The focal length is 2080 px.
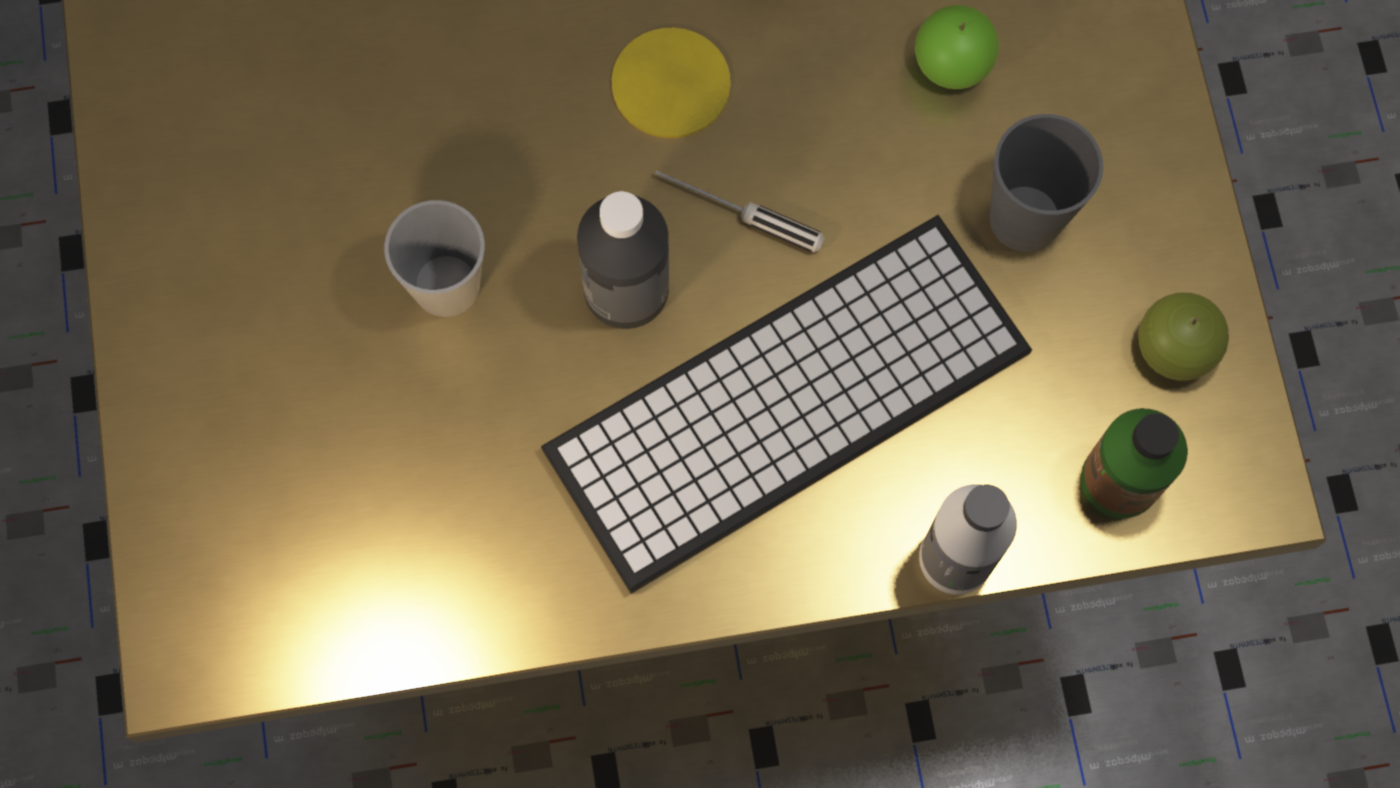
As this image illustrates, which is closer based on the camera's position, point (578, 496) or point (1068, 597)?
point (578, 496)

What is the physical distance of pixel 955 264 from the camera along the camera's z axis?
1.60 metres

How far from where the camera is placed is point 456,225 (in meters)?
1.56

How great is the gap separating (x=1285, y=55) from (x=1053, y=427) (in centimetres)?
104.6

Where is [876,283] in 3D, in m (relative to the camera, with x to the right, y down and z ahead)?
(0.135, -0.085, 1.597)

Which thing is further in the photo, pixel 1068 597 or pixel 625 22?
pixel 1068 597

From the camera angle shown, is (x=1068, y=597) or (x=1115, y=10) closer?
(x=1115, y=10)

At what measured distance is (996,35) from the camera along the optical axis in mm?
1630

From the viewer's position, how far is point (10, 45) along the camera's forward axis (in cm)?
242.9

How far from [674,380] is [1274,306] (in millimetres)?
1030

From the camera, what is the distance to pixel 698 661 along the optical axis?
2.23m

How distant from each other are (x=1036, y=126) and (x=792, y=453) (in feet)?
1.00

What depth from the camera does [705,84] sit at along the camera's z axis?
5.442ft

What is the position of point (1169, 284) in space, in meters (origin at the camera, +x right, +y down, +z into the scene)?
(0.365, -0.085, 1.618)

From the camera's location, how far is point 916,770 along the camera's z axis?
2.20 m

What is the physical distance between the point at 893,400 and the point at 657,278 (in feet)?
0.67

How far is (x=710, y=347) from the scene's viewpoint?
158.6 cm
